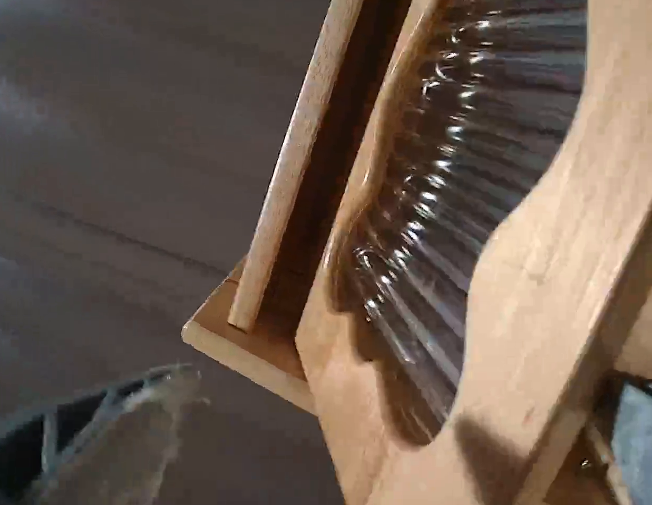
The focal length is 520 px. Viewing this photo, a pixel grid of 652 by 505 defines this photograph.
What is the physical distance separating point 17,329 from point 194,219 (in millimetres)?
571

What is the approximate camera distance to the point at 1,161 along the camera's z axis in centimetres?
120.5

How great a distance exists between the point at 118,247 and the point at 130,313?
15.9 centimetres

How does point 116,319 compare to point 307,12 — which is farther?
point 116,319

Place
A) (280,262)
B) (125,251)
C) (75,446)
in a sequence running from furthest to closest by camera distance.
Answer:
(125,251) > (280,262) > (75,446)

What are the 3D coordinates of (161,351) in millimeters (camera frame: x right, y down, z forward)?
(-391, 234, 1242)

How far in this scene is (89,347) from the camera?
127.1 cm

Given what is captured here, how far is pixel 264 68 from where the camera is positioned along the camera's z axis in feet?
3.497

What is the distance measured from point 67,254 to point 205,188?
0.381m

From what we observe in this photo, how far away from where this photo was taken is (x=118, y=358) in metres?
1.264

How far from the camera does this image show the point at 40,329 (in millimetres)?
1283

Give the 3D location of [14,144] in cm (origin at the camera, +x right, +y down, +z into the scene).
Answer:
(-73.4, -24.8, 119.2)

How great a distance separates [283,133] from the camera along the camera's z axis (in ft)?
3.566

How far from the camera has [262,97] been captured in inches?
42.48

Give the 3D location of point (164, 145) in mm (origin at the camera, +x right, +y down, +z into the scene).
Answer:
(-356, -232, 1137)

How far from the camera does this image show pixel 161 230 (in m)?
1.178

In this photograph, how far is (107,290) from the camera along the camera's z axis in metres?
1.228

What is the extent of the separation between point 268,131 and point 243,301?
0.862m

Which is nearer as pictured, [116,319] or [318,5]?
[318,5]

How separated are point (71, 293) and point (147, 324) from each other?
201 millimetres

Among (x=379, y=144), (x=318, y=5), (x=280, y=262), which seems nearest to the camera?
(x=379, y=144)

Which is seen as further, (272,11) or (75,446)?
(272,11)

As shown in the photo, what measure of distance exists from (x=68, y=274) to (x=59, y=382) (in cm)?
29.4
